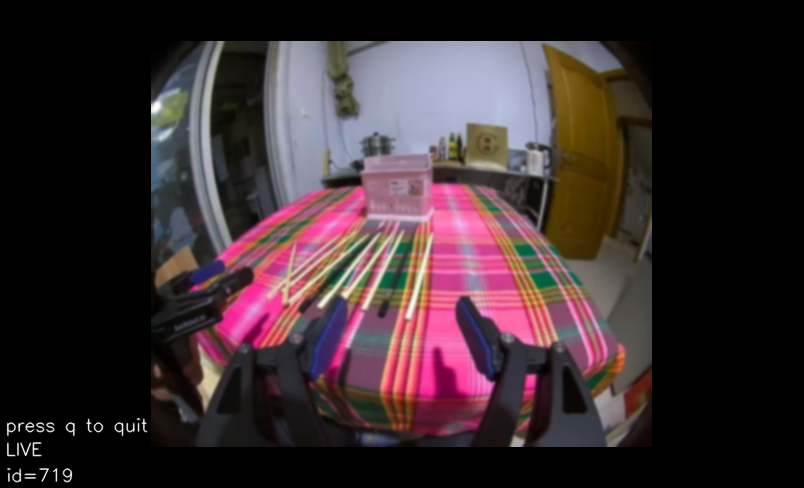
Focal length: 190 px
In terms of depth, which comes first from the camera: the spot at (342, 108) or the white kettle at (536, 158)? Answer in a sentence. The white kettle at (536, 158) sits closer.
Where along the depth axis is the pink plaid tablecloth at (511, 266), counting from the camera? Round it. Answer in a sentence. The depth is 25 cm.
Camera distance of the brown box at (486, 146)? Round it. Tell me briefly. Somewhere near 105 cm.
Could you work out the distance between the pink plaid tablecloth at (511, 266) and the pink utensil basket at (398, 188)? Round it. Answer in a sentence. That's roughly 26 cm.
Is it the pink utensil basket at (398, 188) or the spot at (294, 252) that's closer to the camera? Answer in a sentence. The spot at (294, 252) is the nearer one.
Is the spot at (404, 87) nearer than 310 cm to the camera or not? Yes.
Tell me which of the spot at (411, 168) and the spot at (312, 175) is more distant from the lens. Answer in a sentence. That would be the spot at (312, 175).
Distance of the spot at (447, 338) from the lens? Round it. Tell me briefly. Around 16 cm.
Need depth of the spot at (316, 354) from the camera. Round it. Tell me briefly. Roughly 7 cm.
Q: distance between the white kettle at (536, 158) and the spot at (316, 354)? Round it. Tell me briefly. Around 149 cm.
